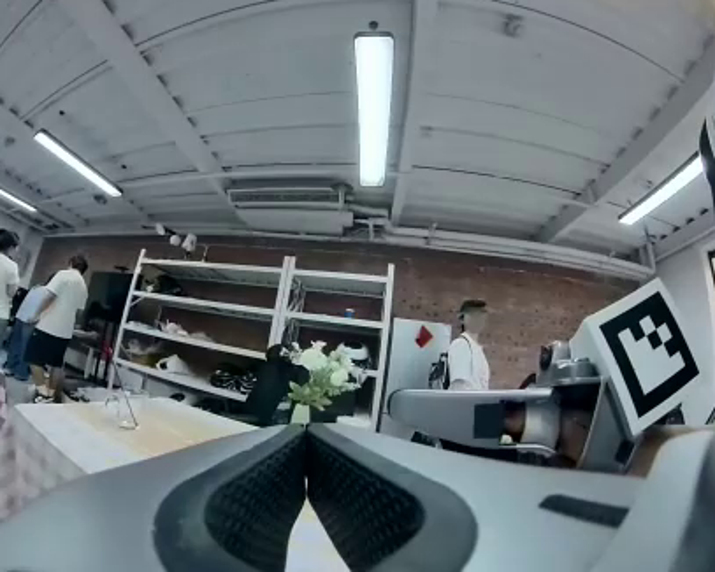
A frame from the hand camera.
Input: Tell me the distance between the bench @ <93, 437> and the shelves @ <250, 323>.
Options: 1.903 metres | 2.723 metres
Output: 2.723 metres
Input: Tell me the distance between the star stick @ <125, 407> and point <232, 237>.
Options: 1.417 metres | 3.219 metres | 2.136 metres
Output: 3.219 metres
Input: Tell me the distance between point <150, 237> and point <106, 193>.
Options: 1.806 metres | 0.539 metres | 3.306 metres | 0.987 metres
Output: 0.987 metres
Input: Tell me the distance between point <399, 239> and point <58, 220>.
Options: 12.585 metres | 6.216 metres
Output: 6.216 metres
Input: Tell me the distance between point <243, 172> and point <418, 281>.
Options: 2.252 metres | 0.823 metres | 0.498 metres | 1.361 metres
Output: 2.252 metres
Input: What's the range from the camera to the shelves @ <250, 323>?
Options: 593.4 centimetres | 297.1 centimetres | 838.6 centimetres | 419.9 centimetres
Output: 297.1 centimetres
